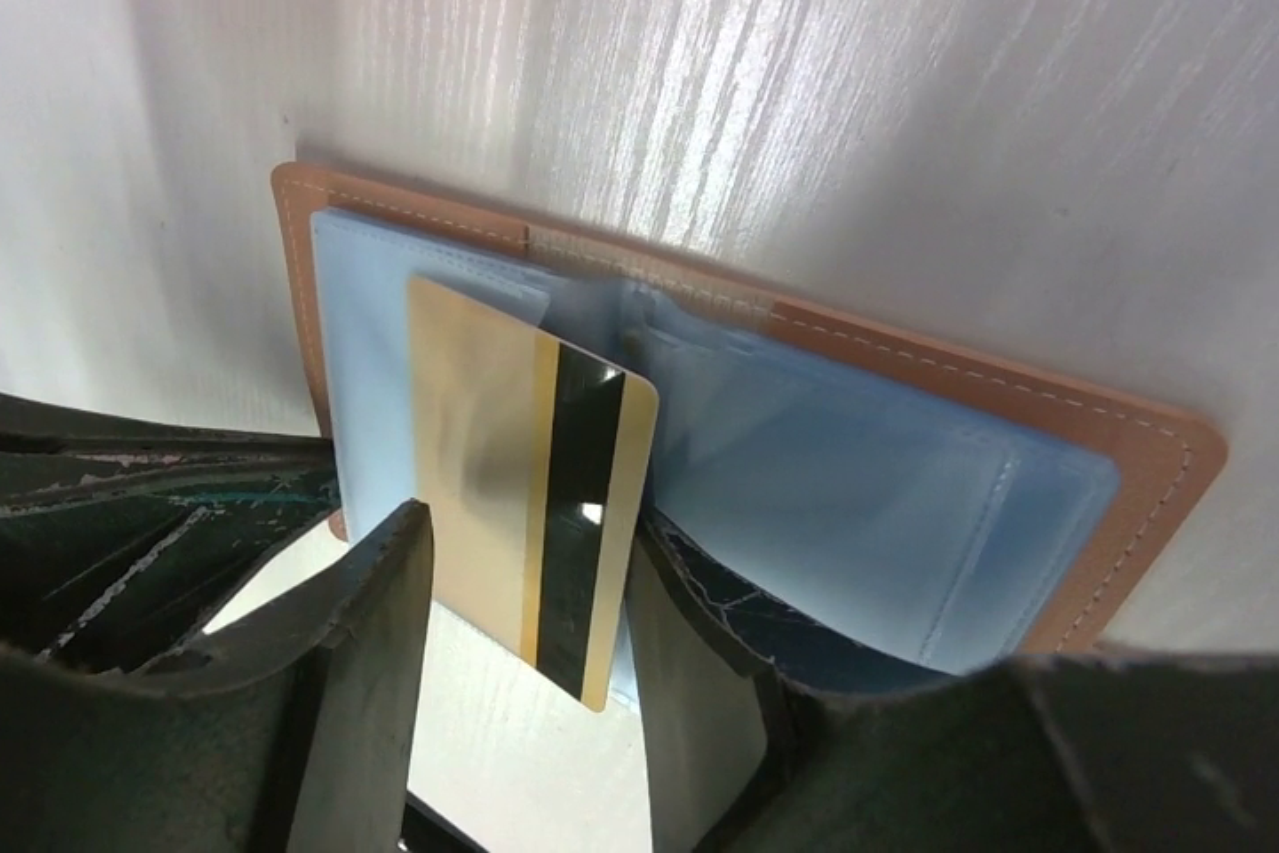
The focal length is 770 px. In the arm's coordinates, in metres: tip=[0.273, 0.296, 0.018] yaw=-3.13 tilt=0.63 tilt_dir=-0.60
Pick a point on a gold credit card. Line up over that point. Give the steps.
Gold credit card: at (535, 416)
Spot straight below the gripper: (526, 515)
Offset right in the image ~ 0.002 m
Offset up in the image ~ 0.024 m
Image right, in the arm's axes = (cos(yaw), sin(yaw)) = (cos(-3.13), sin(-3.13)) = (-1.000, -0.012)
Image up, in the arm's axes = (-sin(yaw), cos(yaw)) = (0.012, -1.000)
Move = offset right * image right + offset up * image up = 0.002 * (-1.000, -0.012) + 0.024 * (0.012, -1.000) = (-0.002, -0.024) m
New position = tip + move = (0.273, 0.296) + (-0.002, -0.024) = (0.271, 0.272) m
Distance to move = sqrt((-0.002)**2 + (-0.024)**2) = 0.024 m
Lined up to begin with (within 0.02 m)? 0.024 >= 0.02, so no
